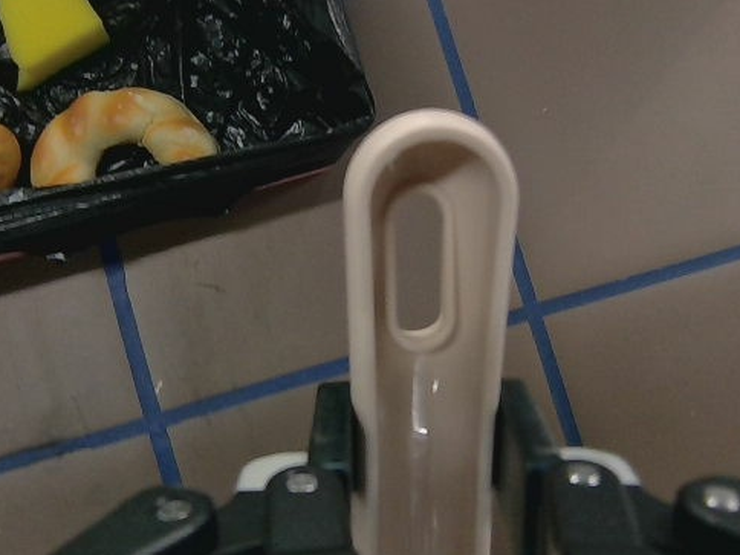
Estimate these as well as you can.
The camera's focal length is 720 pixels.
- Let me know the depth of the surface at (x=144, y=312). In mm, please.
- It's 423 millimetres away.
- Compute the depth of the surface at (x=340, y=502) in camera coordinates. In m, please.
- That's 0.105 metres.
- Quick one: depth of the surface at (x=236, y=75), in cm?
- I'd estimate 43.2 centimetres.
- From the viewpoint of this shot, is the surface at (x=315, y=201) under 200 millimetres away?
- No.
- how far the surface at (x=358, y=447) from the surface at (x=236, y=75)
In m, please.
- The distance is about 0.337 metres.
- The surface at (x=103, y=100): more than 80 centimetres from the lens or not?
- No.
